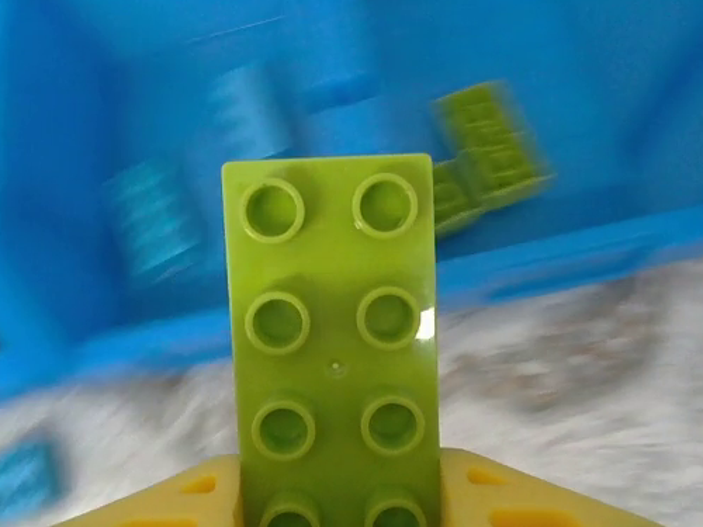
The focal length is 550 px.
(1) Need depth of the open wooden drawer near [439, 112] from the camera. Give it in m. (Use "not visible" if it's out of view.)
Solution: not visible
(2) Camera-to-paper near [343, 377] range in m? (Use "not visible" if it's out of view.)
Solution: not visible
